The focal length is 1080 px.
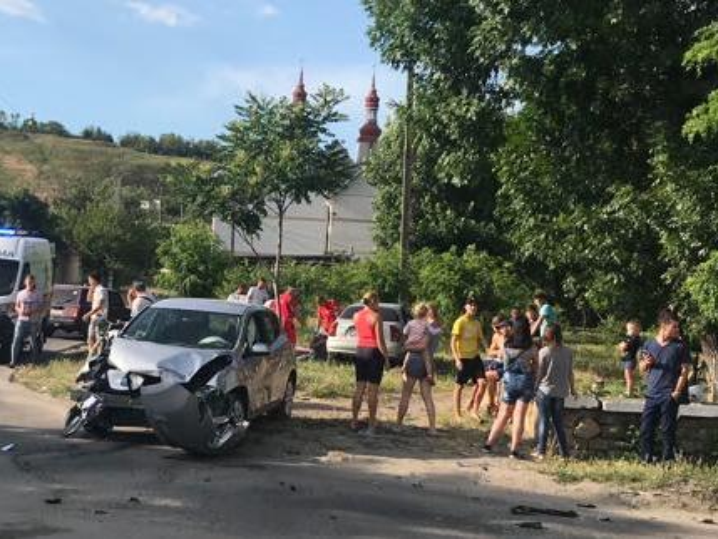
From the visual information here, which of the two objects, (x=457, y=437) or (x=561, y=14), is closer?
(x=457, y=437)

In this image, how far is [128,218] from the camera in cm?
6603

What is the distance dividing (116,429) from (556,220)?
8.56 m

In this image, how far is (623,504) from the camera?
9151mm

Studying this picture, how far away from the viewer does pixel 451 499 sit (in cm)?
896

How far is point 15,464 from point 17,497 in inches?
56.7

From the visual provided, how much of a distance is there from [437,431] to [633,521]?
4670mm

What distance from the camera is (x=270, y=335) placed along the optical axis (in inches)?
500

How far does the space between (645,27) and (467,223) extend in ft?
84.1

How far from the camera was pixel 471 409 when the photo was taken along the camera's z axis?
49.6 ft

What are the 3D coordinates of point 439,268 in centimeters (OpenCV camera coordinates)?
(200, -2, 2718)

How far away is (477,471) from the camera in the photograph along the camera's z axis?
34.3 ft

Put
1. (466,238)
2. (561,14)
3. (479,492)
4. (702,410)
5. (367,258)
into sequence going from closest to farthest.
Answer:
(479,492), (702,410), (561,14), (367,258), (466,238)

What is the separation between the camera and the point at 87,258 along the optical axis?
6570cm

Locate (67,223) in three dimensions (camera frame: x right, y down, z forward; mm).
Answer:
(-18572, -2937, 67972)

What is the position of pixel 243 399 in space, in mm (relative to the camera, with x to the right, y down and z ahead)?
(-1196, 1344, 11137)

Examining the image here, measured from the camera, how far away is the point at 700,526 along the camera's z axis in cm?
848

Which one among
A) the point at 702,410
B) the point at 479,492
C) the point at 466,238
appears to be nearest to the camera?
the point at 479,492

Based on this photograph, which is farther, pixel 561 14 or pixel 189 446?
pixel 561 14

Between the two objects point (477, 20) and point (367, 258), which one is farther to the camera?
point (367, 258)

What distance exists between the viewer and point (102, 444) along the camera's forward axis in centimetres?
1057

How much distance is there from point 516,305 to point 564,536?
19.1 meters

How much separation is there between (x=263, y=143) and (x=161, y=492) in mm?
17656
